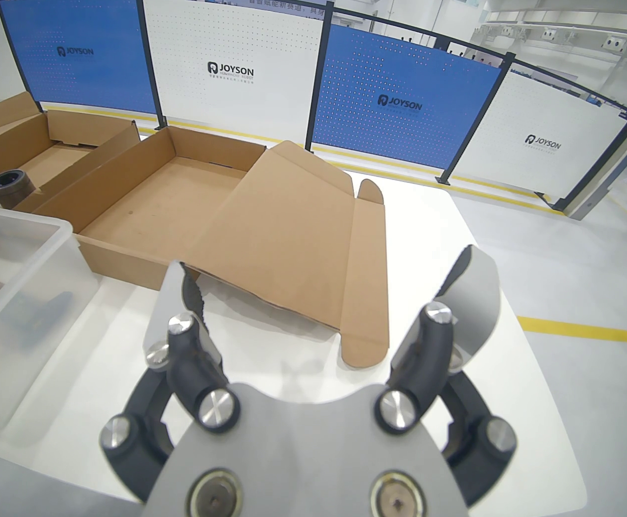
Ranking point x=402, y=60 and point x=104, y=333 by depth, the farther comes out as point x=402, y=60.
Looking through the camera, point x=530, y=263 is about 1.74 m away.
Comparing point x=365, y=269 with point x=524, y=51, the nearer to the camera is point x=365, y=269.
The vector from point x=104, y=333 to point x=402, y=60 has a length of 2.45 m.
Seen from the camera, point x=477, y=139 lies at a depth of 2.15 m.
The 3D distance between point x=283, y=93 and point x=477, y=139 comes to 1.86 m.
